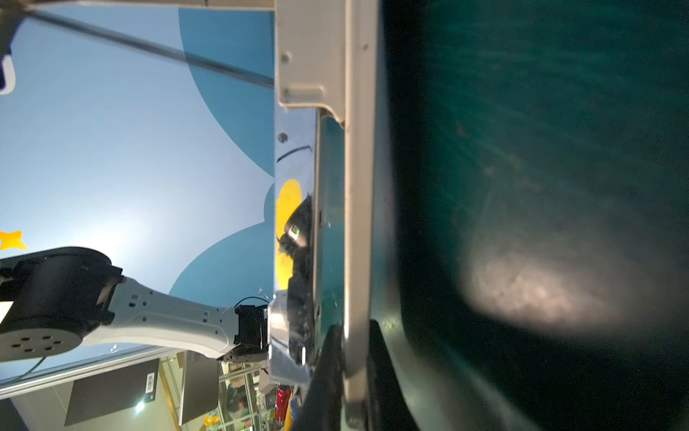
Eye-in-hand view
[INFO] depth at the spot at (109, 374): 77.0 centimeters
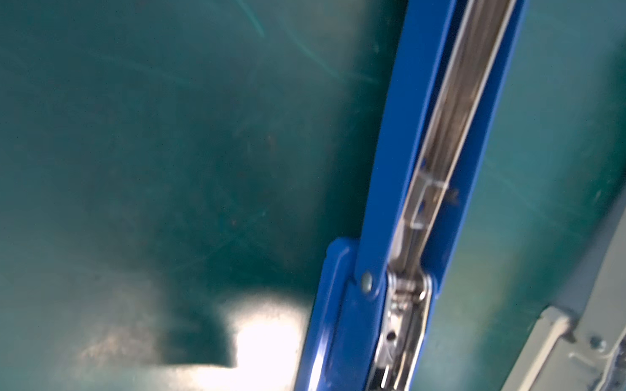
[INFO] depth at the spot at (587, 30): 12.0 centimeters
